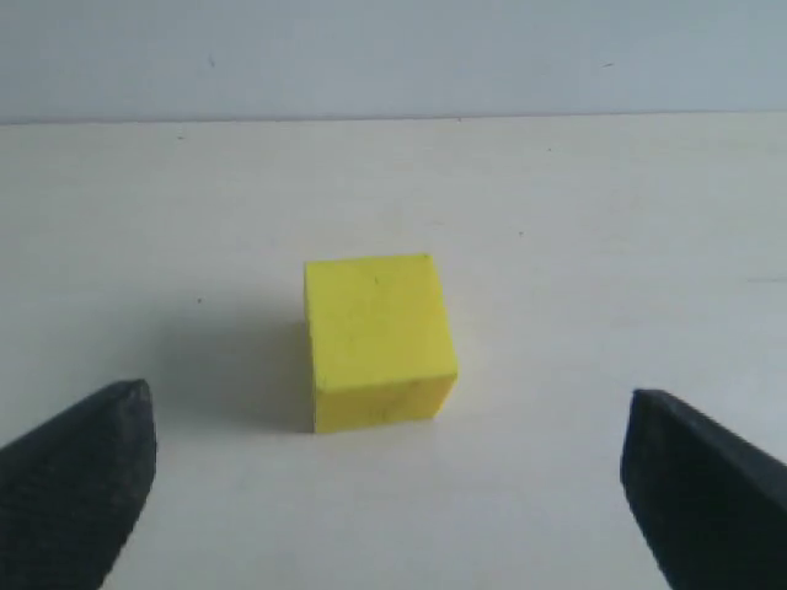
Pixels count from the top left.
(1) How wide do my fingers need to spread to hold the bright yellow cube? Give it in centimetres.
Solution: 5.8 cm.
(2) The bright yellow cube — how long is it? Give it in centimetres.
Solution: 8.2 cm.
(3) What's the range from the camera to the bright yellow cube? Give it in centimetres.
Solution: 24.9 cm.
